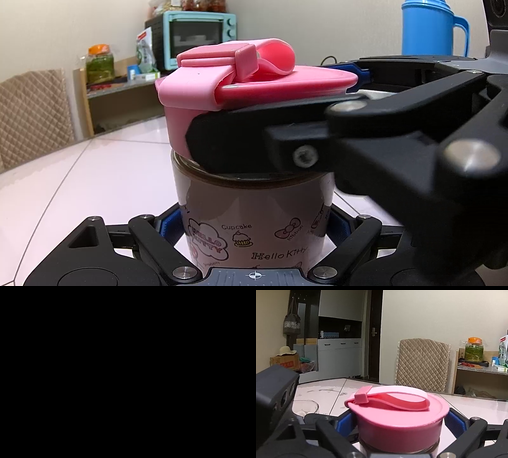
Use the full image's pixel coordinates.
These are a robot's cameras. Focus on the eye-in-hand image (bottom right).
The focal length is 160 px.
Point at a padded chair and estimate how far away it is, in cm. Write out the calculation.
Position in the image: (421, 360)
Opposite edges: (397, 362), (448, 367)
Apparent size = √((448 − 397)² + (367 − 362)²) = 51 px
Real size ≈ 41.4 cm
Distance = focal length × real size ÷ apparent size = 160 × 41.4 ÷ 51 = 129.9 cm
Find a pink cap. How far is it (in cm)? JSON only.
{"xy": [400, 420], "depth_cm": 10.9}
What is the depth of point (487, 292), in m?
1.077
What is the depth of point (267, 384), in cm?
9.0
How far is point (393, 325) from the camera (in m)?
1.465
